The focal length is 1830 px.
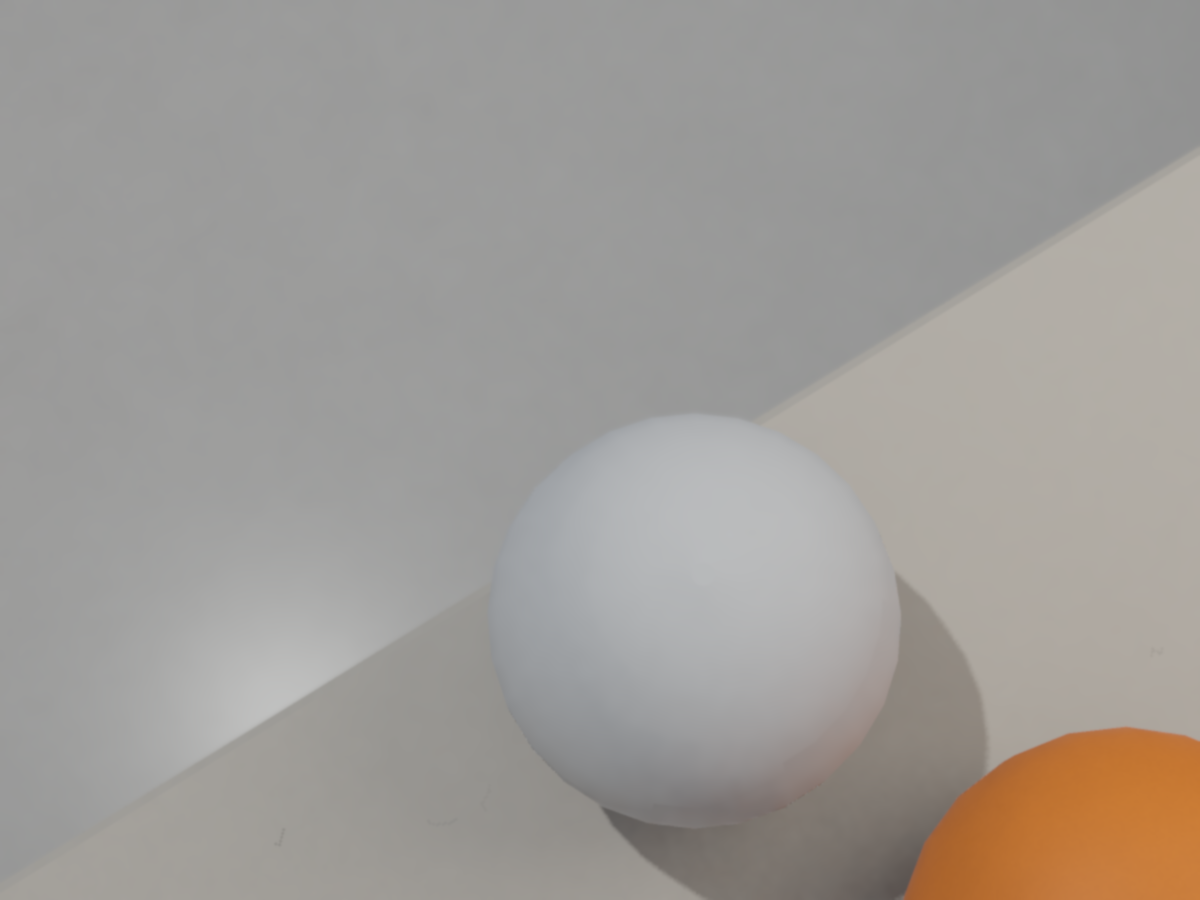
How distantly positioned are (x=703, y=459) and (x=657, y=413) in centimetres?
85.9

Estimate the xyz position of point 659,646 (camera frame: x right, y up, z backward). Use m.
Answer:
(0.009, -0.029, -0.266)

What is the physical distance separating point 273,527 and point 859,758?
0.828 m

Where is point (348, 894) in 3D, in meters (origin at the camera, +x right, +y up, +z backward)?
(-0.044, -0.077, -0.319)

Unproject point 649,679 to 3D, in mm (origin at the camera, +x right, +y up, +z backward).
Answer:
(7, -33, -267)

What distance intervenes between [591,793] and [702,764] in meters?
0.023

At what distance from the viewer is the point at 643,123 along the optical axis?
1.192m

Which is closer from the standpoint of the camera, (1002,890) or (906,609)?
(1002,890)

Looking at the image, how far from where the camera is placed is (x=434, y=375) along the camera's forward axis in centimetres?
114.4

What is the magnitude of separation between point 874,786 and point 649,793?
6.2cm

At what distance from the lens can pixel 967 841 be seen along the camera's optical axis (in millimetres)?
274

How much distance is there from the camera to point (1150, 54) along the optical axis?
120.4cm

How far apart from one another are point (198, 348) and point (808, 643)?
0.929 meters

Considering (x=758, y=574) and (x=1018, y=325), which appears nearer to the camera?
(x=758, y=574)

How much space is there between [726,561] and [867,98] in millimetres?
973

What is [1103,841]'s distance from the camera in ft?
0.856

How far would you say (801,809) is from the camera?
1.059ft

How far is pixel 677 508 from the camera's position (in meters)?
0.271

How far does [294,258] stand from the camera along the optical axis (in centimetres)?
116.6

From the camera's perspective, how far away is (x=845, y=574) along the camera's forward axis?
0.902ft

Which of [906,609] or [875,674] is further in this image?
[906,609]
